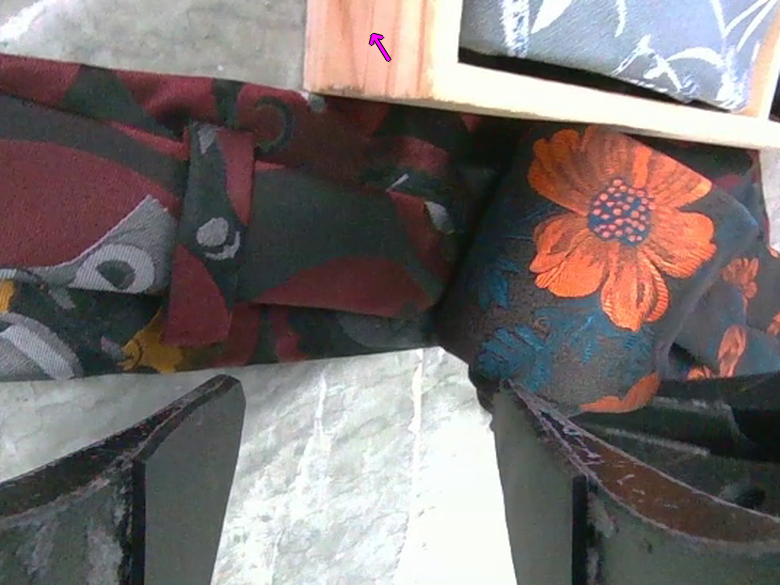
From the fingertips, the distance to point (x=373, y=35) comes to 7.7 centimetres.
